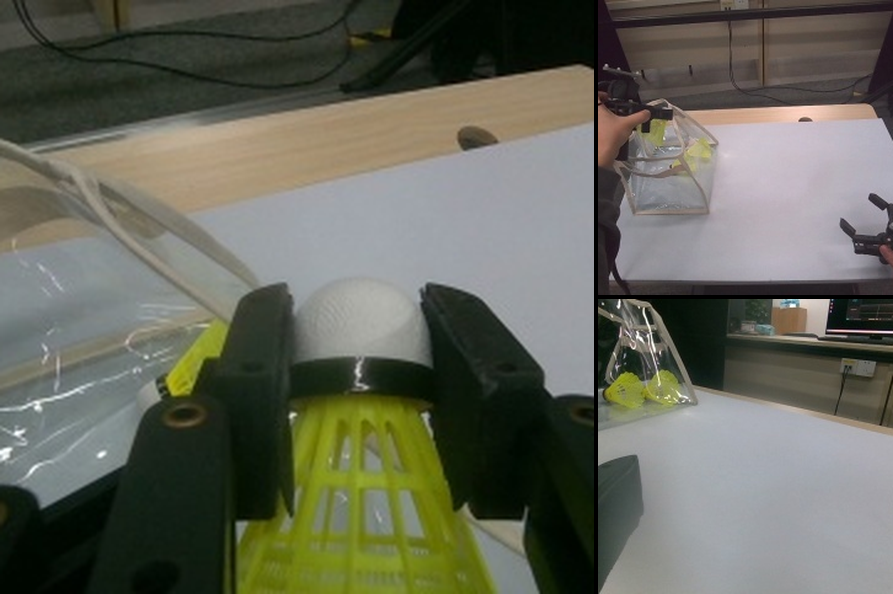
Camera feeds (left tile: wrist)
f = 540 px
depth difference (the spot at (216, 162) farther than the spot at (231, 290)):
9.4 centimeters
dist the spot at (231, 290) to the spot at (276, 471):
30.0 centimeters
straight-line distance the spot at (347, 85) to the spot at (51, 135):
80.6 centimeters
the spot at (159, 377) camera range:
31.4 centimeters
